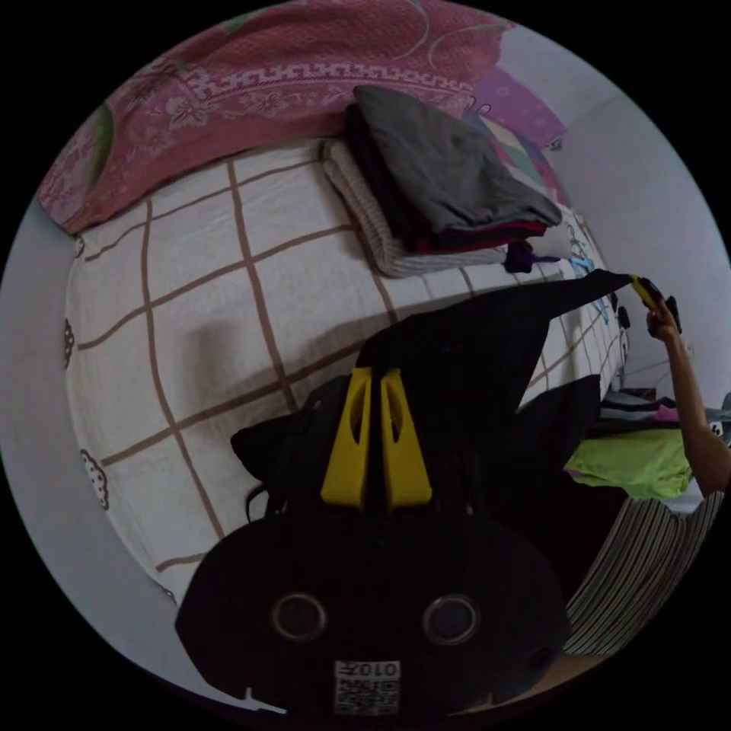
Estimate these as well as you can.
Check which of the point at x=419, y=242 and the point at x=337, y=261 is farther from the camera.
the point at x=337, y=261
Is the point at x=539, y=386 nearer than 0.6 m to the camera or not? True or false?
true
Is the point at x=512, y=403 farther from the camera than the point at x=221, y=432? True or false?
true
Camera distance of the point at x=406, y=285, in m?
approximately 0.343 m
How far from the camera would you say the point at x=518, y=252 is, in m?
approximately 0.368 m
how far between the point at x=518, y=252 and the point at x=512, y=403
Measure in m.
approximately 0.340 m
